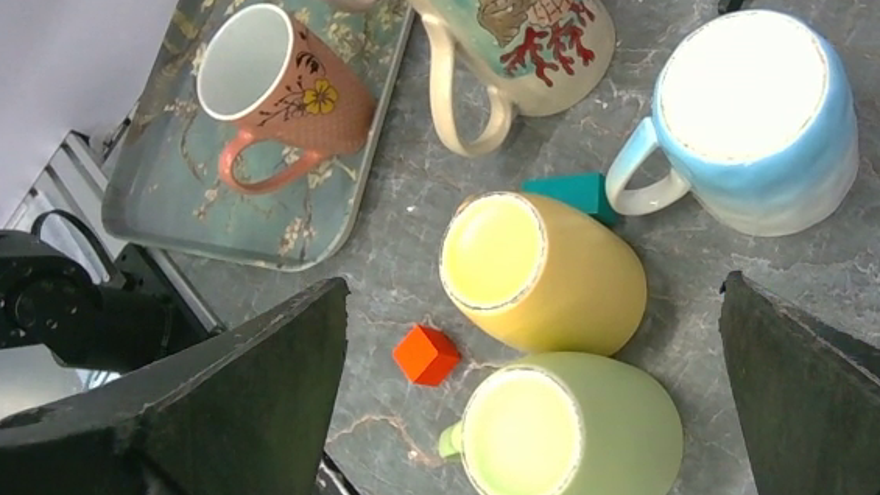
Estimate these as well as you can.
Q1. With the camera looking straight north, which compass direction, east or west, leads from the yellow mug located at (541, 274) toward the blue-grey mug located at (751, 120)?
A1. East.

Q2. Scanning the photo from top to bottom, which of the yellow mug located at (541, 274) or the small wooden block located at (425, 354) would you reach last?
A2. The small wooden block.

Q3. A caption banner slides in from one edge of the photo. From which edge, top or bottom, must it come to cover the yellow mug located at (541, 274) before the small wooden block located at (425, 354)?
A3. Top.

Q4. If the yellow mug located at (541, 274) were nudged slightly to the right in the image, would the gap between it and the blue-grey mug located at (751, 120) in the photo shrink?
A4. Yes.

